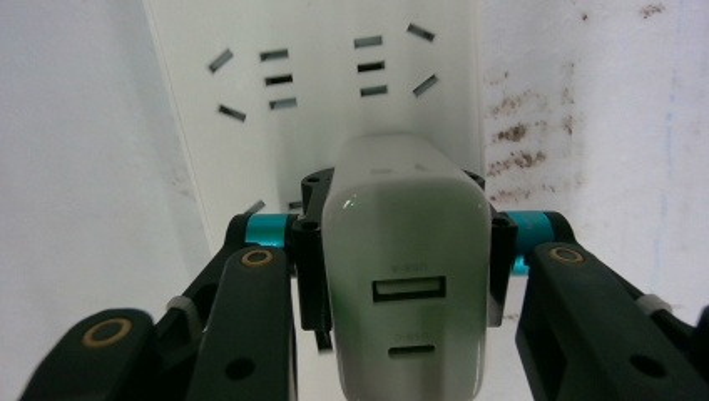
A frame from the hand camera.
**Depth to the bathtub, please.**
I can't spot any bathtub.

